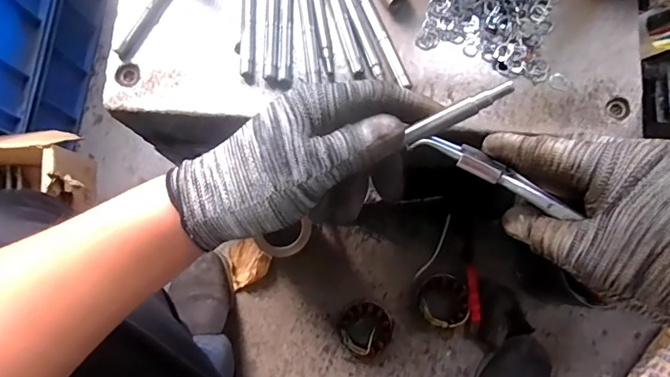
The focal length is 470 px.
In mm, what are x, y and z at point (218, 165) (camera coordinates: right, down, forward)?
(-68, -13, 275)

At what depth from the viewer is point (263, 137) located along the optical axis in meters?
0.266

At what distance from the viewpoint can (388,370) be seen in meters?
0.780

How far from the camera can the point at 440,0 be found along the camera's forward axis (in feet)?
1.355

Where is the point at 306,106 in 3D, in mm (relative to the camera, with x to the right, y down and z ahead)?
(-16, -48, 273)

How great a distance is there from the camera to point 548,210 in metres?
0.270

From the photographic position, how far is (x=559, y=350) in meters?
0.787

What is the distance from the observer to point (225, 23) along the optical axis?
416mm

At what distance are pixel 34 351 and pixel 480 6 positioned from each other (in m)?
0.416

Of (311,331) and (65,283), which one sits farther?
(311,331)

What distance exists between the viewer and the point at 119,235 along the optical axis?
271mm

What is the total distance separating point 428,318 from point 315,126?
562mm

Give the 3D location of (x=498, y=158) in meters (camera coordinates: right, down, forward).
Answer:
(0.099, -0.019, 0.288)

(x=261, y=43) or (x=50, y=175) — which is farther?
(x=50, y=175)

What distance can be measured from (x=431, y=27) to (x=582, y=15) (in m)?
0.135

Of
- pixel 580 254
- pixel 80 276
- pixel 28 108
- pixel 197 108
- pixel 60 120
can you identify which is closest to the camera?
pixel 580 254

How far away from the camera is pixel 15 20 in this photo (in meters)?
0.686

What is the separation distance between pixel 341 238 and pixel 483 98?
0.569 meters

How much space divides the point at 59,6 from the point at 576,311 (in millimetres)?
991

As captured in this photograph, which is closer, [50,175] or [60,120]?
[50,175]

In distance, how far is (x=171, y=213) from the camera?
0.277 meters

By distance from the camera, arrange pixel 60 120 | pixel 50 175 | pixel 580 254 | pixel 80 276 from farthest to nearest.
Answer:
pixel 60 120 → pixel 50 175 → pixel 80 276 → pixel 580 254

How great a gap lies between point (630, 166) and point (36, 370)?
35.5 cm
